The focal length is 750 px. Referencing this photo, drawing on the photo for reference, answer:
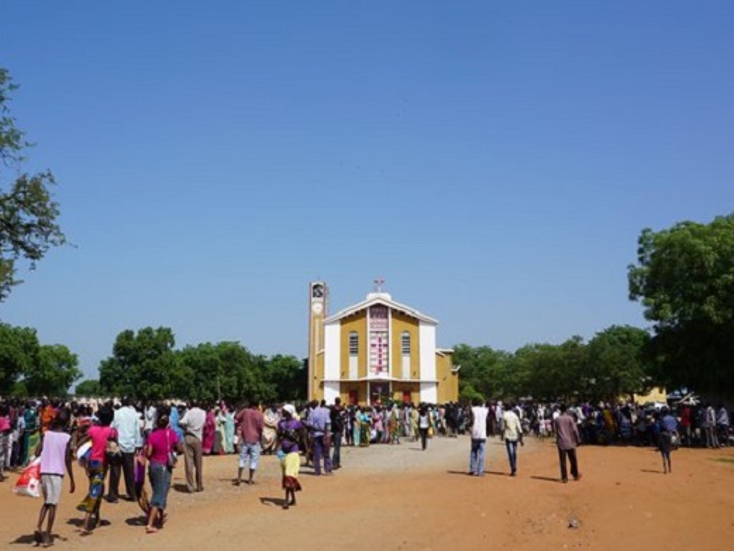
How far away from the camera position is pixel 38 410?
21239 millimetres

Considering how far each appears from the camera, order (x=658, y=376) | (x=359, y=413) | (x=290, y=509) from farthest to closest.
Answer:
1. (x=658, y=376)
2. (x=359, y=413)
3. (x=290, y=509)

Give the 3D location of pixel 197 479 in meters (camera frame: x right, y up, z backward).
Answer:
(-3.41, -4.12, -15.08)

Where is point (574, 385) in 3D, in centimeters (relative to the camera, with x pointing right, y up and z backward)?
(1677, -890, -6061)

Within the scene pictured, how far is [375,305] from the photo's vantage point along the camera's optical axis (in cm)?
5860

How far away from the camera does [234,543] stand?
33.7ft

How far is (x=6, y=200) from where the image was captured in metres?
19.6

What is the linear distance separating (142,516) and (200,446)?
3166 millimetres

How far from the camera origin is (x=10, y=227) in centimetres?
1979

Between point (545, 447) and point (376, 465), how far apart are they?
406 inches

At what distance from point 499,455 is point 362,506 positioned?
39.5 ft

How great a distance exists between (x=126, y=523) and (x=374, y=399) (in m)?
45.9

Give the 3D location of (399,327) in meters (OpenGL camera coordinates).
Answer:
(2.55, -4.10, -58.82)

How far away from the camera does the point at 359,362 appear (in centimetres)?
5806

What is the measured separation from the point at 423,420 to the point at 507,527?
1492 cm

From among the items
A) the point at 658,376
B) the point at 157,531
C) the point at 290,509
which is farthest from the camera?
the point at 658,376

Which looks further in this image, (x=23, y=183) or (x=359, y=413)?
(x=359, y=413)

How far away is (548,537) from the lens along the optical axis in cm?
1101

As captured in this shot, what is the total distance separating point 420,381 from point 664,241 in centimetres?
3028

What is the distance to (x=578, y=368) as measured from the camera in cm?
5955

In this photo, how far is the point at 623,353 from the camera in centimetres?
5984

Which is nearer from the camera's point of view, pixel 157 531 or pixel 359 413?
pixel 157 531

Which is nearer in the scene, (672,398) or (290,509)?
(290,509)
